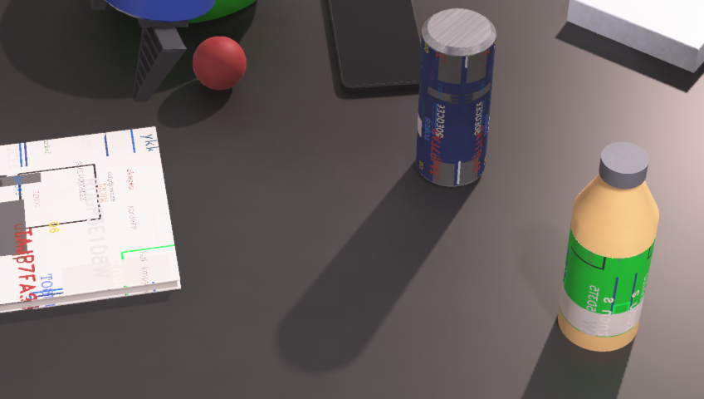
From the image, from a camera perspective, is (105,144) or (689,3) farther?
(689,3)

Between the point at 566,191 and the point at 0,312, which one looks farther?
the point at 566,191

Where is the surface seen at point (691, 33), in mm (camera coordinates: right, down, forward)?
(278, -135, 1309)

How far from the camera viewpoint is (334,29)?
133.9cm

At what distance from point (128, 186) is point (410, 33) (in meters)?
0.29

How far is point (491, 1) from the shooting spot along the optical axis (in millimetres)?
1381

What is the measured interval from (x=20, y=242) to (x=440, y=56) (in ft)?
1.08

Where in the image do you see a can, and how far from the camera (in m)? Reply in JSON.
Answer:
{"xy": [454, 96], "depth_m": 1.147}

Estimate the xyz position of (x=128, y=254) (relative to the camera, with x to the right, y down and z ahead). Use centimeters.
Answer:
(-16.0, 4.0, 114.8)

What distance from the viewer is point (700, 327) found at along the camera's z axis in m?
1.11

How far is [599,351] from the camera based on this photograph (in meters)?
1.10

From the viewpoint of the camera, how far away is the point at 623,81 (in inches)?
51.38

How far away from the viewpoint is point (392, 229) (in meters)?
1.18

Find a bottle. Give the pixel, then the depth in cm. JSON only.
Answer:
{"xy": [609, 252], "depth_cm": 103.0}

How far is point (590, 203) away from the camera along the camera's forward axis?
3.368ft

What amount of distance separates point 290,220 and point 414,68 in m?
0.19

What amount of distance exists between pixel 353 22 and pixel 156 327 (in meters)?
0.36

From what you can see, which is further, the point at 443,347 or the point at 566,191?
the point at 566,191

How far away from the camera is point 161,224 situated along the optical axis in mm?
1170
